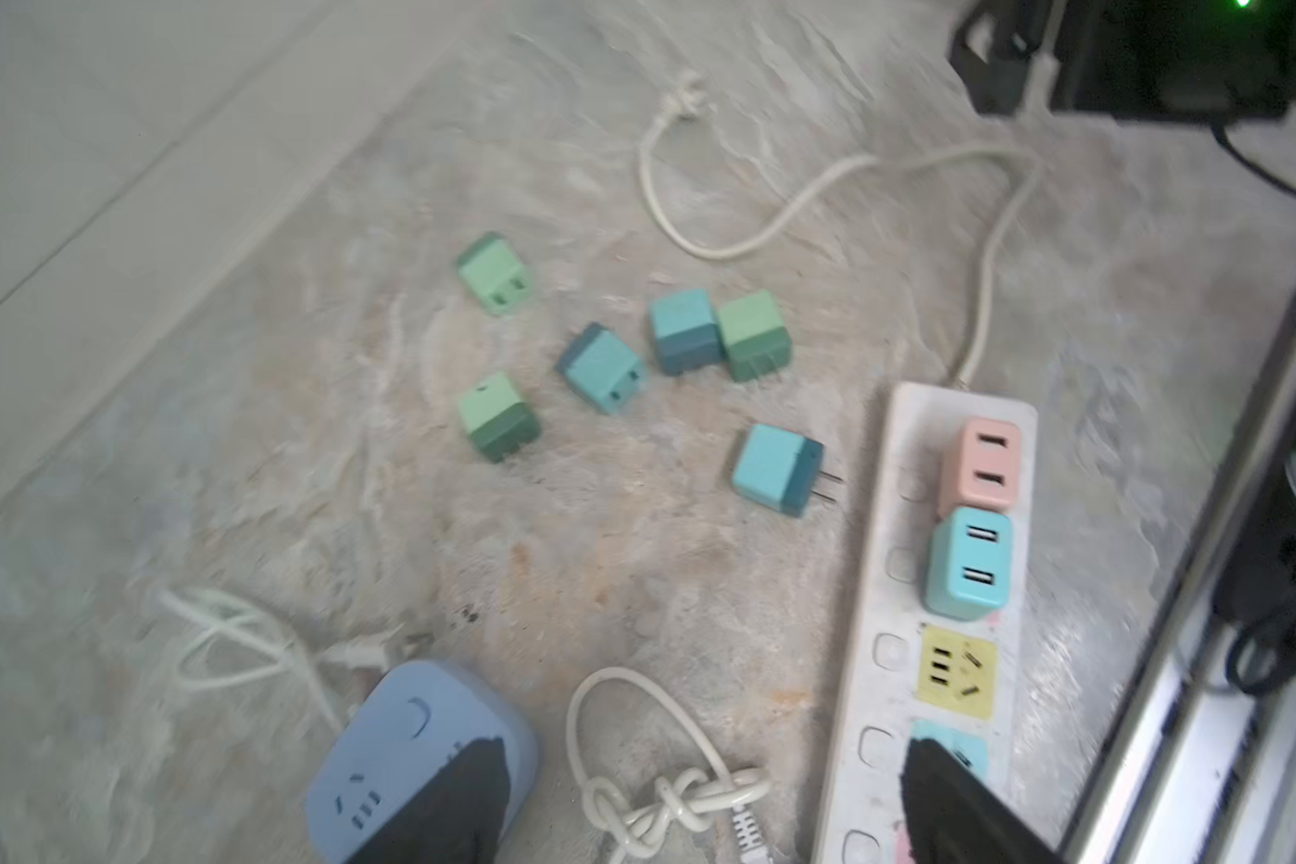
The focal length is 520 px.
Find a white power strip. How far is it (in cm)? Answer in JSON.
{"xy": [862, 852], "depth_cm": 23.7}
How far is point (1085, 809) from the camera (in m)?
0.258
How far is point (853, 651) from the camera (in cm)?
26.6
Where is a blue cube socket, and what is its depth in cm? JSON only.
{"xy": [600, 365], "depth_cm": 34.9}
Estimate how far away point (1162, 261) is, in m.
0.347
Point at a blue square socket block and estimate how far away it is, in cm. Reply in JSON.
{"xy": [778, 466], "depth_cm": 30.8}
